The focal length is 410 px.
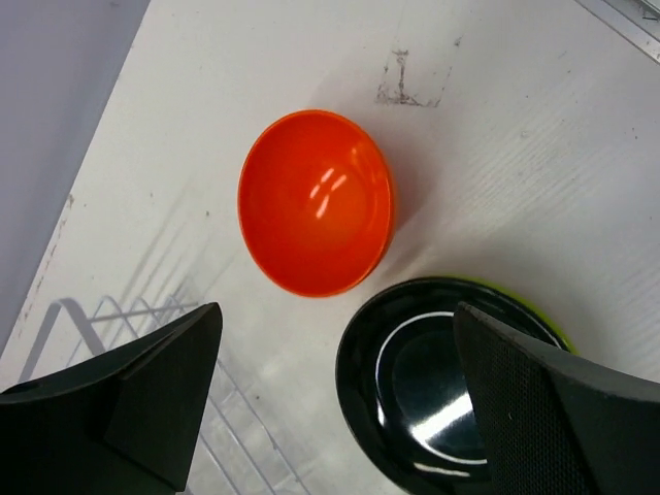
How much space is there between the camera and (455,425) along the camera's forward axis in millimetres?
256

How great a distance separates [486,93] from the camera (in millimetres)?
236

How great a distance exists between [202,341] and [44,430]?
2.64 inches

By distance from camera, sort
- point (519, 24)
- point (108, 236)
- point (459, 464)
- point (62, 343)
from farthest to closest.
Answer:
point (62, 343) → point (108, 236) → point (459, 464) → point (519, 24)

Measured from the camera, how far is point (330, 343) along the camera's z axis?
0.315 meters

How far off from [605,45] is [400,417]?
0.246 m

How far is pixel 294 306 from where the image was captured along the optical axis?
0.329 m

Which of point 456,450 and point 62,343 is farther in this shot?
point 62,343

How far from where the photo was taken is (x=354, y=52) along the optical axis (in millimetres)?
276

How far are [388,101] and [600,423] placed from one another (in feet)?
0.791

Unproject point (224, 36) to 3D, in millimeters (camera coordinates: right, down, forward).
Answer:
(-94, -180, 332)

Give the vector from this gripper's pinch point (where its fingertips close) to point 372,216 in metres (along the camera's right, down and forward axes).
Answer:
(0.023, -0.042, 0.106)

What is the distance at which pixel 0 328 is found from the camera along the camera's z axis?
0.638 metres

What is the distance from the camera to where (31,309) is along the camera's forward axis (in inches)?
22.79

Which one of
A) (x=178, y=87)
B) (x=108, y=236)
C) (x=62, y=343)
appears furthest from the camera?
(x=62, y=343)

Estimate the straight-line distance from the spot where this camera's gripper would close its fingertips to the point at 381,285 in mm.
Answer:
141

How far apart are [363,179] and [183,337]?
17.2 cm

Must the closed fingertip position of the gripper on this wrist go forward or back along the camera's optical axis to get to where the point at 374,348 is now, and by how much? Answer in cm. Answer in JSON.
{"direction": "forward", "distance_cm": 12.1}

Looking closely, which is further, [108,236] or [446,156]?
[108,236]

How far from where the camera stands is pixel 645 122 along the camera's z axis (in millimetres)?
200

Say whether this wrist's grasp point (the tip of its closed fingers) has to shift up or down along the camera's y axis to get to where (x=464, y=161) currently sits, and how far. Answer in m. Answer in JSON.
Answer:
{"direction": "up", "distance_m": 0.074}

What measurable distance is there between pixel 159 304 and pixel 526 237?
35.5cm

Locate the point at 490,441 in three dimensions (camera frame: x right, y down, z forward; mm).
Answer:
(42, 52, 112)

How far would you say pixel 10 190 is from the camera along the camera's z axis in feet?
1.576

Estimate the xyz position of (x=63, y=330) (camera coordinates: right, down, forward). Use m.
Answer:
(-0.367, 0.102, 0.535)

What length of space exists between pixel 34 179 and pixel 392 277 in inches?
18.51

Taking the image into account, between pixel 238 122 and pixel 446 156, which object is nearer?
pixel 446 156
